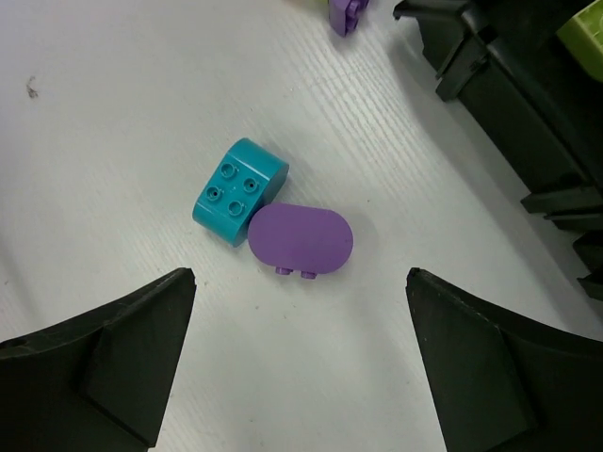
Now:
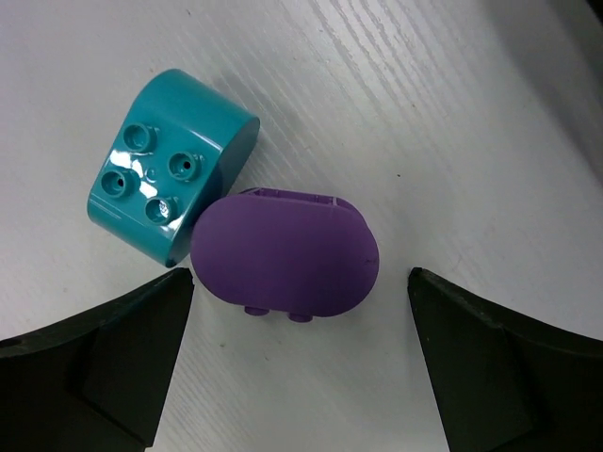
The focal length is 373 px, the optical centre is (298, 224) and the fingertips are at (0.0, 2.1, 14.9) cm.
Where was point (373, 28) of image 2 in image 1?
[353, 120]
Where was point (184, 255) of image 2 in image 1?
[243, 240]
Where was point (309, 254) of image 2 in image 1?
[313, 235]
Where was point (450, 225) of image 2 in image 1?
[400, 230]
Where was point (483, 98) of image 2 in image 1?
[415, 158]
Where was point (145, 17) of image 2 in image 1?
[227, 111]
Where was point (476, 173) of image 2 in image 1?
[413, 200]
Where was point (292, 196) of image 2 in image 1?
[304, 207]
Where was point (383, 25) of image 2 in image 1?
[359, 118]
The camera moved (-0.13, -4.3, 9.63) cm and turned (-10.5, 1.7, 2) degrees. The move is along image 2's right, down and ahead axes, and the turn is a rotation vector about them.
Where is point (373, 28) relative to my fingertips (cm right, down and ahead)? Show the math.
Same point in image 1: (353, 120)
Lens distortion: small
With the camera's turn undone = (353, 120) rotated by (10.5, -1.7, -2) degrees = (340, 40)
Shift in x = 340 - 373 = -33 px
Pixels from centre = 340 - 298 = 42 px
Depth = (focal length * move right - pixels from centre * move ahead) / shift = (373 * (-0.13) - 42 * 9.63) / (-33) = (-48.49 - 404.46) / (-33) = -452.95 / (-33) = 13.7 cm
Right of the camera = (x - centre x) * depth / focal length = (373 - 298) * 13.7 / 373 = 2.8 cm
Down from the camera = (y - centre y) * depth / focal length = (28 - 224) * 13.7 / 373 = -7.2 cm
Offset = (right, down, depth) - fingertips = (2.8, -7.2, 13.7) - (0.0, 2.1, 14.9) = (2.8, -9.3, -1.2) cm
Between the fingers? no
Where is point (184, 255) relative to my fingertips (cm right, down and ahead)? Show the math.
Same point in image 1: (243, 240)
Lens distortion: small
With the camera's turn undone = (243, 240) rotated by (10.5, -1.7, -2) degrees = (230, 173)
Shift in y = 173 - 255 = -82 px
Pixels from centre = 173 - 224 = -51 px
Depth = (focal length * move down - pixels from centre * move ahead) / shift = (373 * (-4.3) - (-51) * 9.63) / (-82) = (-1603.9 - (-491.13)) / (-82) = -1112.77 / (-82) = 13.6 cm
Right of the camera = (x - centre x) * depth / focal length = (184 - 298) * 13.6 / 373 = -4.2 cm
Down from the camera = (y - centre y) * depth / focal length = (255 - 224) * 13.6 / 373 = 1.1 cm
Offset = (right, down, depth) - fingertips = (-4.2, 1.1, 13.6) - (0.0, 2.1, 14.9) = (-4.2, -1.0, -1.3) cm
Between the fingers? maybe
